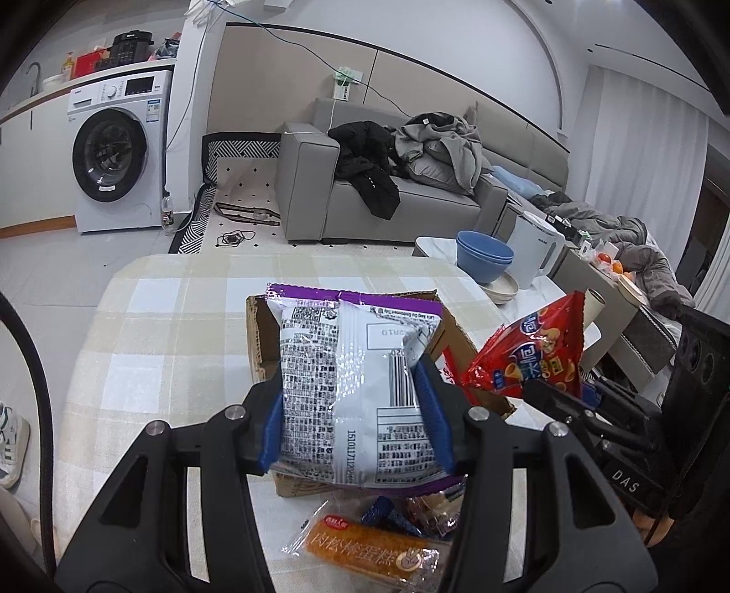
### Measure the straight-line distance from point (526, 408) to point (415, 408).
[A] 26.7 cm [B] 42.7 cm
[B]

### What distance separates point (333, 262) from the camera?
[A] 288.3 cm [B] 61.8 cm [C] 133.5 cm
[B]

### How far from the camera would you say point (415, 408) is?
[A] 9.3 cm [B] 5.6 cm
[A]

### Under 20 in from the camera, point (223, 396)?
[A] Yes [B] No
[A]

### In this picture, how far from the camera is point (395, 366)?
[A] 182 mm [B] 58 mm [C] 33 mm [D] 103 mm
[D]

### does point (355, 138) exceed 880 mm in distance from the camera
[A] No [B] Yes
[B]

